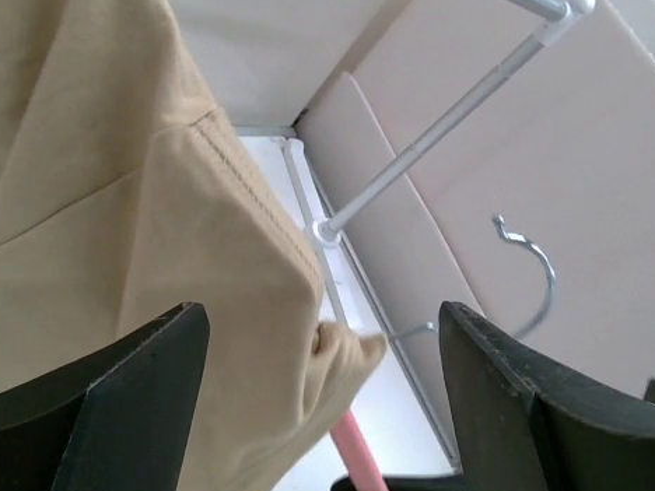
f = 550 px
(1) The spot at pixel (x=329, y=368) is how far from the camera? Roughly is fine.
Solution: Approximately 7 in.
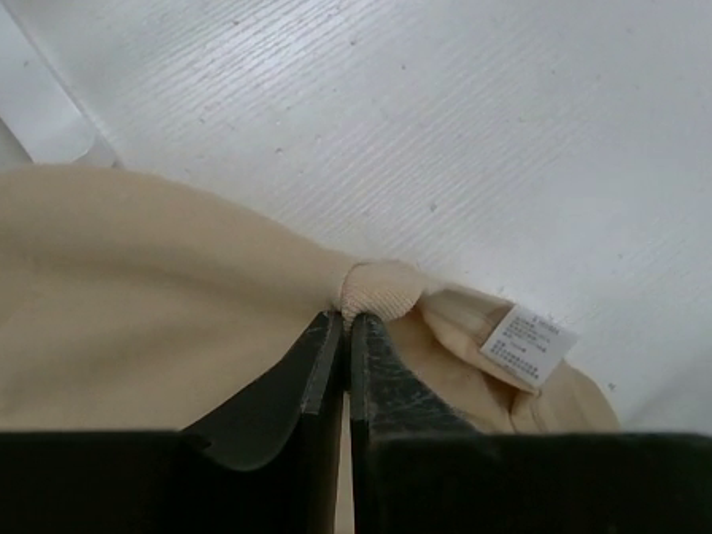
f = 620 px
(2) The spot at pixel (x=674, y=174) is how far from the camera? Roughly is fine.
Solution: Approximately 13 in.
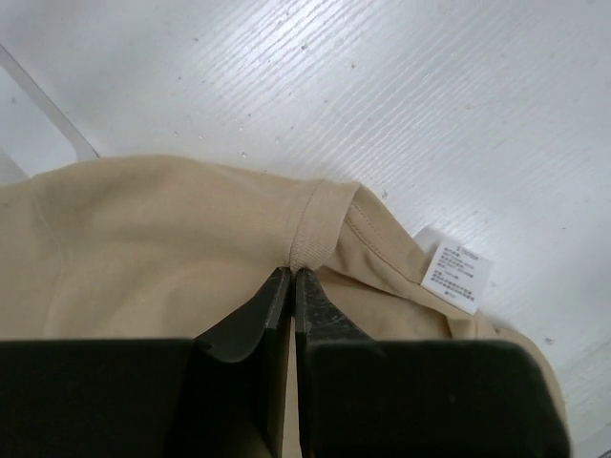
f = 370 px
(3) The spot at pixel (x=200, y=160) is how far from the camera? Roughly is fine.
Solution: Approximately 8 in.
